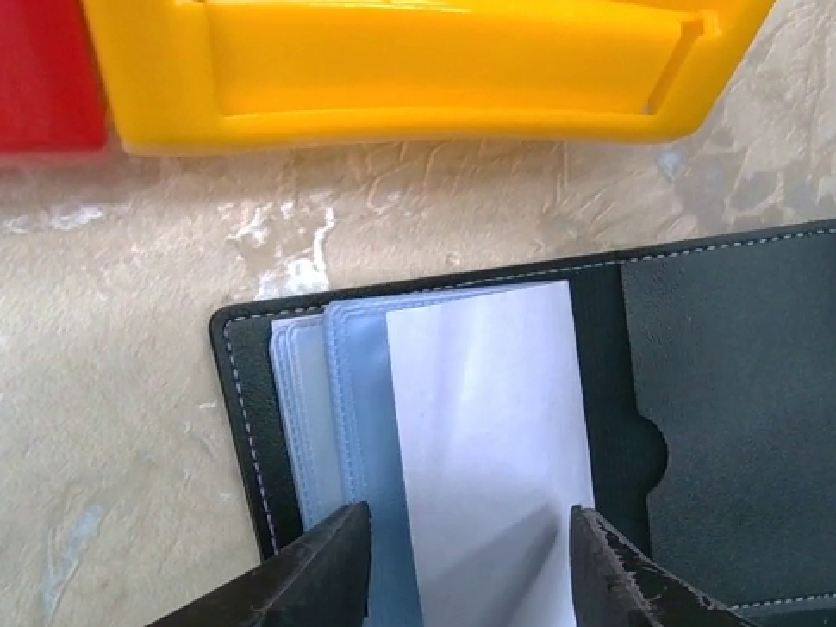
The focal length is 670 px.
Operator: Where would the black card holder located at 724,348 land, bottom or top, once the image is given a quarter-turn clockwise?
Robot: Bottom
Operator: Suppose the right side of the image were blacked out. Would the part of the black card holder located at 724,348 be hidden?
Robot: Yes
